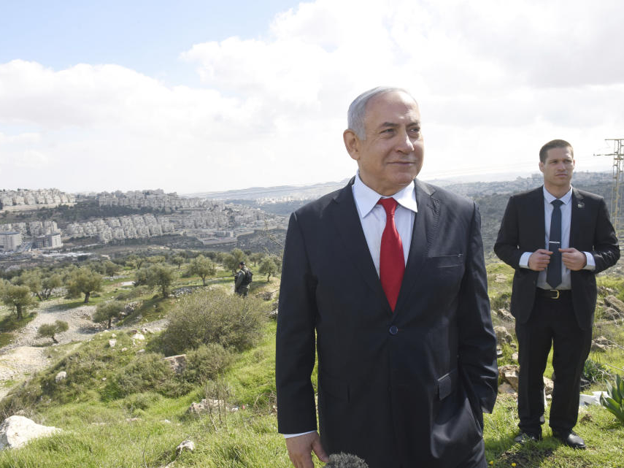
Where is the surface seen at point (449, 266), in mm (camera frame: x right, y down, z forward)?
(502, 120, 1418)

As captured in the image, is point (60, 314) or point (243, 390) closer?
point (243, 390)

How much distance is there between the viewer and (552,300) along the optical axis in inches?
105

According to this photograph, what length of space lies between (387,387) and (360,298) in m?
0.32

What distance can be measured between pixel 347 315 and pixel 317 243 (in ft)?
0.95

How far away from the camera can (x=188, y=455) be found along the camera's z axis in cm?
293

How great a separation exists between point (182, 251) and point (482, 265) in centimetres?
7276

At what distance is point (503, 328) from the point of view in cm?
593

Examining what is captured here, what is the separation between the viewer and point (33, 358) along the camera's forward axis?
16.8m

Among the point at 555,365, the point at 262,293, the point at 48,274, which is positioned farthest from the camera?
the point at 48,274

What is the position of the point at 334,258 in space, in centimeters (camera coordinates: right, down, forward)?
(8, 9, 140)

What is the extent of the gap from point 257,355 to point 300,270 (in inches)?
270

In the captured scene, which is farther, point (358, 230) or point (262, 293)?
point (262, 293)

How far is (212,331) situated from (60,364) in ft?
13.2

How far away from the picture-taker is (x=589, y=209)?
2.71 metres

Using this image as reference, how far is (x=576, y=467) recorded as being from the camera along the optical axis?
237cm

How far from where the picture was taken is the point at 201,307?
9721 mm

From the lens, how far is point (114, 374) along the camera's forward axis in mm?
8579

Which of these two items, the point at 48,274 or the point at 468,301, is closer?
the point at 468,301

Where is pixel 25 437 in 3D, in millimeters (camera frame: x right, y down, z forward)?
(-2835, 2018, 3708)

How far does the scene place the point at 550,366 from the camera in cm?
494

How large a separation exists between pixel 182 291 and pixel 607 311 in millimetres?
23771

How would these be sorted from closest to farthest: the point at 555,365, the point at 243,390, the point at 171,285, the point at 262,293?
1. the point at 555,365
2. the point at 243,390
3. the point at 262,293
4. the point at 171,285
